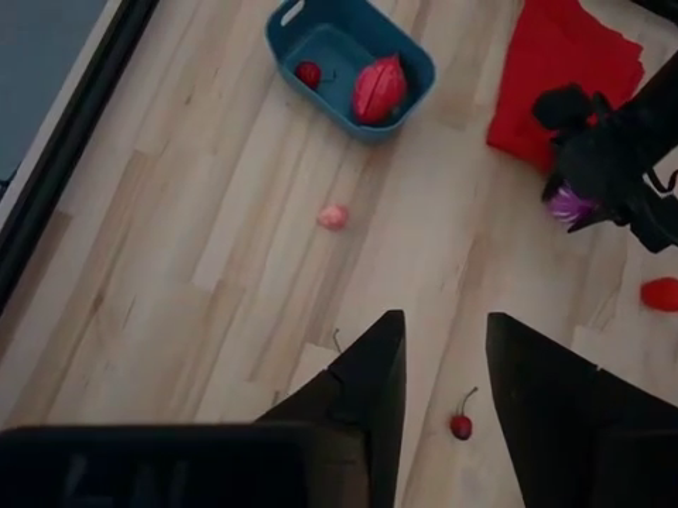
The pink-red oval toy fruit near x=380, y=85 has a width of 56 mm.
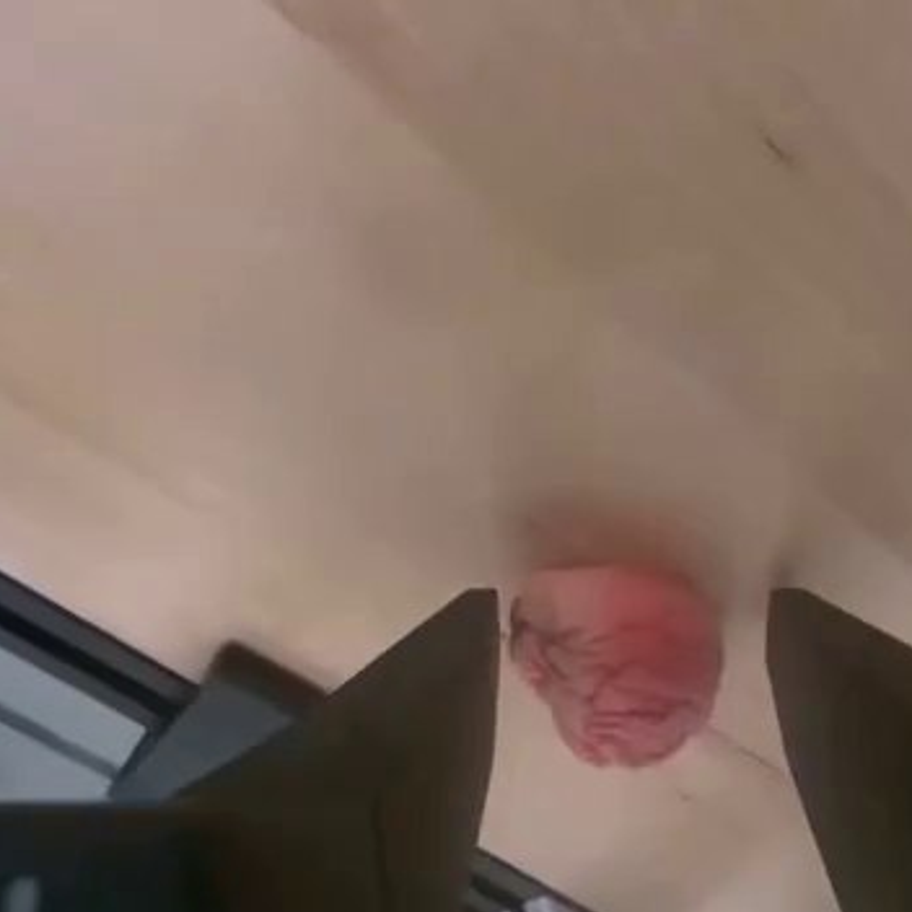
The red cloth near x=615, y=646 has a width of 26 mm.
